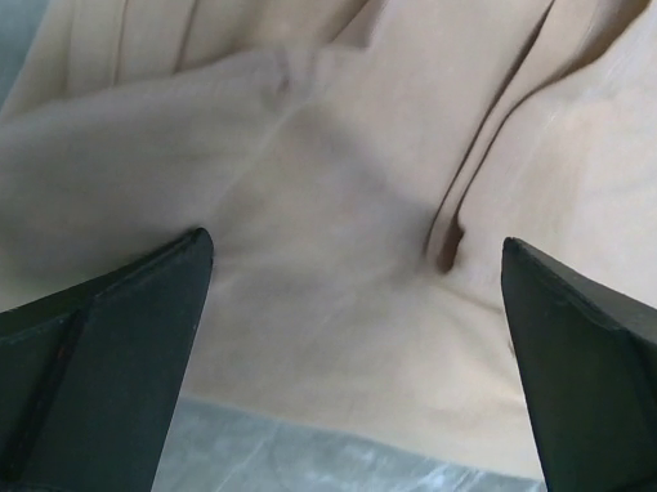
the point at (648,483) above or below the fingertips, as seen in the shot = Below.
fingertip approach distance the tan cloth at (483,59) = 2.5 inches.
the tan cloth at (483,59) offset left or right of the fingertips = Right 1.7 inches.
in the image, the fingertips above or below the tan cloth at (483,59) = Below.
